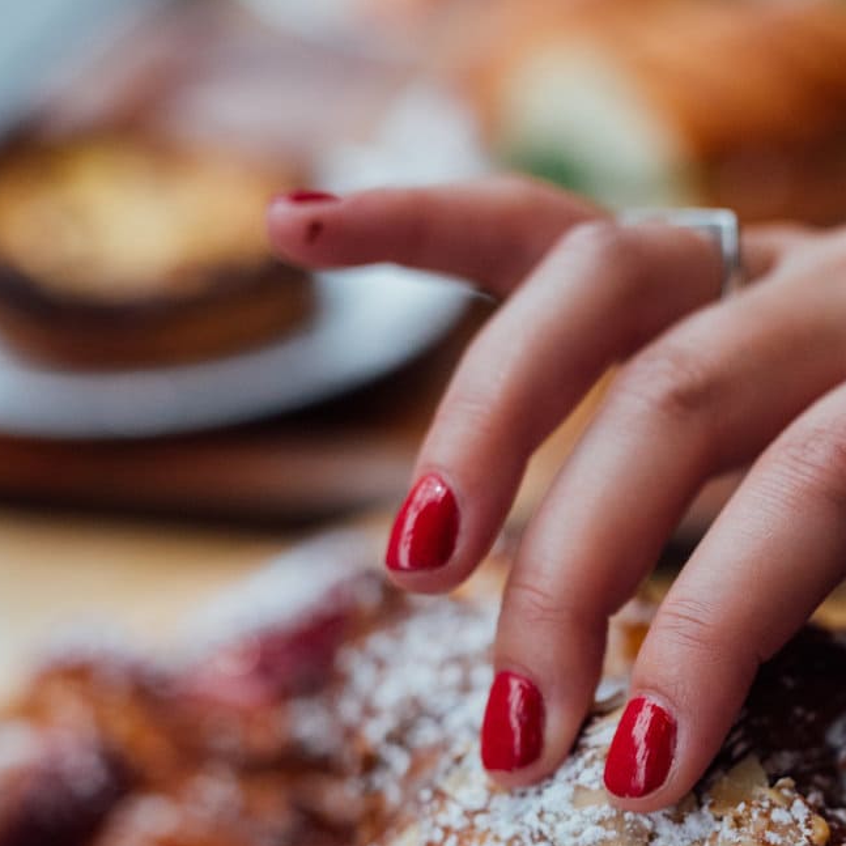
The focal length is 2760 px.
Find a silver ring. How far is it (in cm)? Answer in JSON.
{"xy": [710, 229], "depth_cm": 42.6}
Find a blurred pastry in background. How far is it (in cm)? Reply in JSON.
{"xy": [694, 45], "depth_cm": 81.0}
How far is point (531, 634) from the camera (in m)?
0.375
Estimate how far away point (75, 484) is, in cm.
68.9
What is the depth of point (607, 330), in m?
0.407
